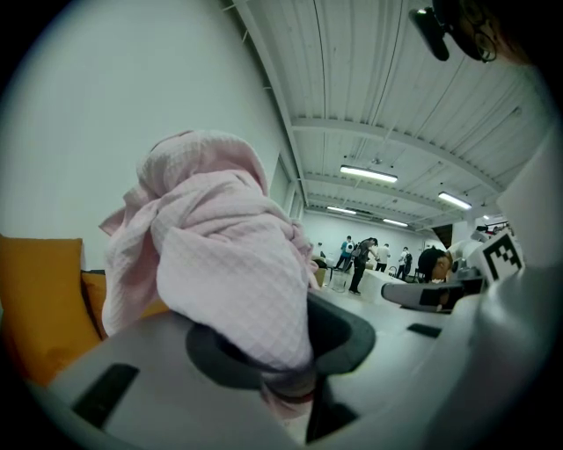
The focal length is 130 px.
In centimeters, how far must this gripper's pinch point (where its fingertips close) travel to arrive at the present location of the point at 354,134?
220.9

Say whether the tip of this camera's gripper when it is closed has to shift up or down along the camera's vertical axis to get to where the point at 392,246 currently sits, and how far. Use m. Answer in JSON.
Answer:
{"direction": "down", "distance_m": 0.709}

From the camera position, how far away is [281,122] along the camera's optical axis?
6.082ft

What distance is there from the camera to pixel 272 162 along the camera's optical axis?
1.84 m

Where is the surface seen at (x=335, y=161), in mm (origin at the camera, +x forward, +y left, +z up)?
(2595, -1169, 1403)

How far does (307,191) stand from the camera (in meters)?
4.43

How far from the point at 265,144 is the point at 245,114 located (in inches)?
20.15

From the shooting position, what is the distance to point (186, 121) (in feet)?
1.92

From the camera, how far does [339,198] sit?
14.147 ft

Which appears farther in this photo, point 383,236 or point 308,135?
point 383,236

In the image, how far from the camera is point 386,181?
2627 millimetres

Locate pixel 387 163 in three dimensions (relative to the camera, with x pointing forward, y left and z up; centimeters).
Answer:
(205.8, -207.8, 123.7)

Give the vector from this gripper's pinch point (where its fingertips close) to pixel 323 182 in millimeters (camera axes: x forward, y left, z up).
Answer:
(3156, -1073, 1184)

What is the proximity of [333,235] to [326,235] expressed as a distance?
0.25m

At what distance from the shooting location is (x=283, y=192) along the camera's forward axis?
3.10 m

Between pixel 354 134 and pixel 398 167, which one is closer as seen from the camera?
pixel 354 134

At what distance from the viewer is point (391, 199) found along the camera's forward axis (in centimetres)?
327.3

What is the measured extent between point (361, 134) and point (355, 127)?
14.7cm

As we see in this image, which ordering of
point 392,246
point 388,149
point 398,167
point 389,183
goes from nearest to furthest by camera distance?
point 388,149 → point 398,167 → point 389,183 → point 392,246

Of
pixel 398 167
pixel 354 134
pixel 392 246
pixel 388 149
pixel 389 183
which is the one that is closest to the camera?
pixel 354 134

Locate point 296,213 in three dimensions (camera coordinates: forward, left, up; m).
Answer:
(4.158, -0.484, 0.402)

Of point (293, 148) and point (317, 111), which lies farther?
point (293, 148)

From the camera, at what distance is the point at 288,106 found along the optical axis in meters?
1.59

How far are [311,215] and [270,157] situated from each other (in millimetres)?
3310

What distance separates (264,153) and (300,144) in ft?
4.05

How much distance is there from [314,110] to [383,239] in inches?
182.99

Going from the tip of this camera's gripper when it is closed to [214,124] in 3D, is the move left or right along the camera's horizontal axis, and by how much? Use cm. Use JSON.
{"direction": "left", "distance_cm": 50.5}
